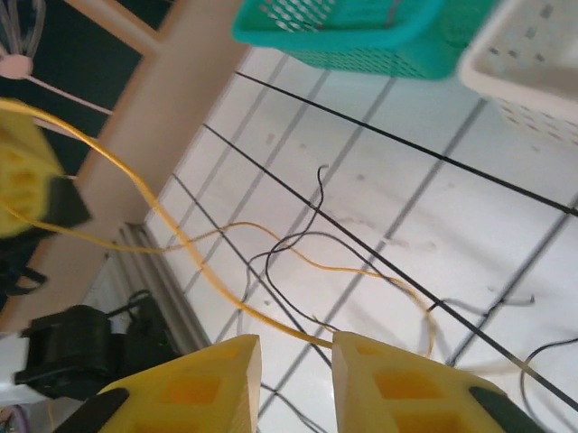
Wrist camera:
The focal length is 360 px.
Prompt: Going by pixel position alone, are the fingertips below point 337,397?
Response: no

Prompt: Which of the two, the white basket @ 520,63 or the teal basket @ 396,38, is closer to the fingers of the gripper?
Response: teal basket

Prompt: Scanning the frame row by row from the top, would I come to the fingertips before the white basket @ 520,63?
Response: no

